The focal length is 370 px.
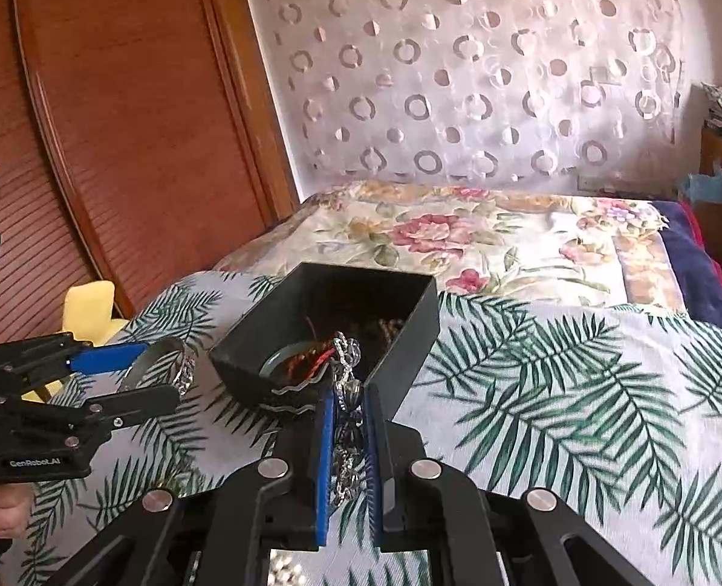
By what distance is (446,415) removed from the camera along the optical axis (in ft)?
0.775

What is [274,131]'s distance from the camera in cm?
215.8

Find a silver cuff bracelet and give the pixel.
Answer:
(169,365)

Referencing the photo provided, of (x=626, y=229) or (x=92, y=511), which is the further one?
(x=626, y=229)

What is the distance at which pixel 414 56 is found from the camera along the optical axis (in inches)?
65.90

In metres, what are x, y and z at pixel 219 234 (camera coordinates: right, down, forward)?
(-0.493, -0.208, 1.228)

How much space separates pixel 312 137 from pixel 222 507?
238.1 cm

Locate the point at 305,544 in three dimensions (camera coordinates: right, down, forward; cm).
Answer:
(-1.1, 5.3, 6.5)

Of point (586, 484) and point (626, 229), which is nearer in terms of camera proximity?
point (586, 484)

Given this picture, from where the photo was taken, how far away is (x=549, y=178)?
69.39 inches

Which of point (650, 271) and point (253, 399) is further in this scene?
point (650, 271)

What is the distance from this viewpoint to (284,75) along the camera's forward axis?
1.994 metres

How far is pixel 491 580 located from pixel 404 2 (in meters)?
2.145

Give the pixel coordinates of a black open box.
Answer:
(411, 314)

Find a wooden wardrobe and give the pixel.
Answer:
(48,109)

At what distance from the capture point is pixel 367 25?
164.3cm

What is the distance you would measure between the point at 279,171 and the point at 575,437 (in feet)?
7.579

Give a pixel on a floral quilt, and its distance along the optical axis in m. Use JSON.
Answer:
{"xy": [471, 241], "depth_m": 1.016}

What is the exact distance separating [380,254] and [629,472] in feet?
2.989

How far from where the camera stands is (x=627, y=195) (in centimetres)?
158.6

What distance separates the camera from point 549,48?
4.474ft
